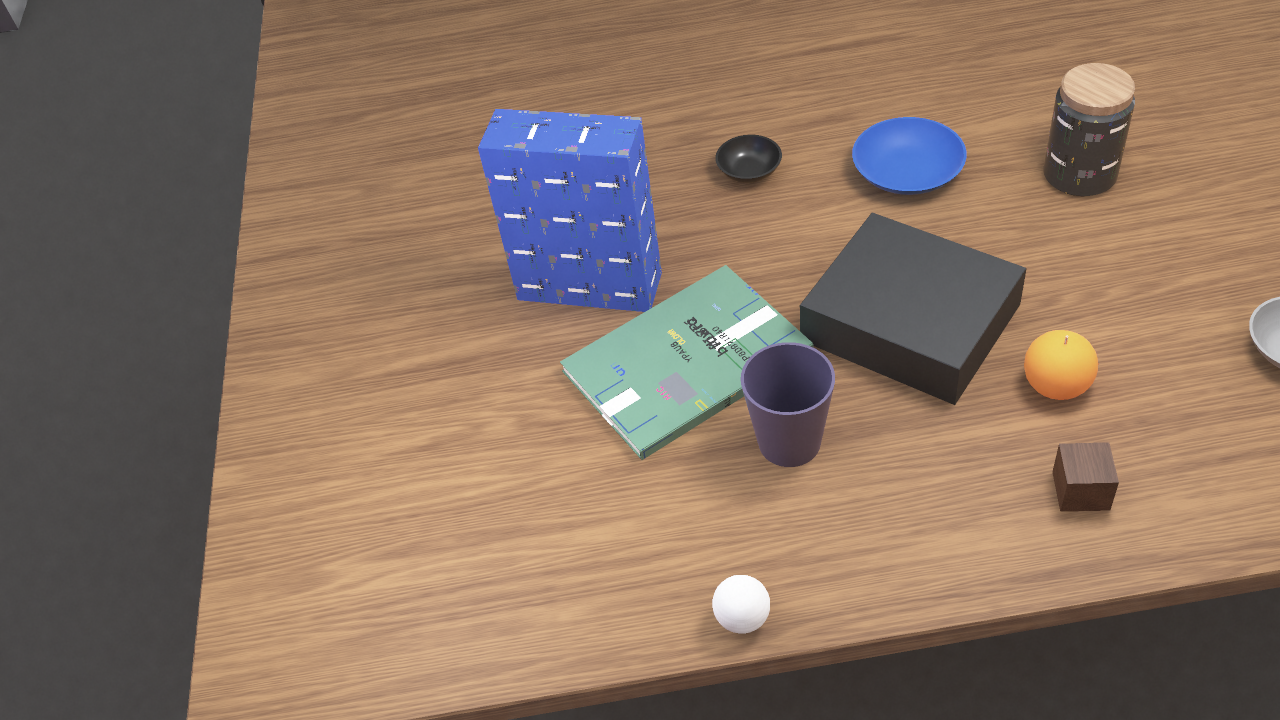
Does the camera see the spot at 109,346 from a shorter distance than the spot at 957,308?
no
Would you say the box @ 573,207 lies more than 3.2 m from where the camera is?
no
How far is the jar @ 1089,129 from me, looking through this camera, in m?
1.35
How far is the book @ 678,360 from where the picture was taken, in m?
1.32
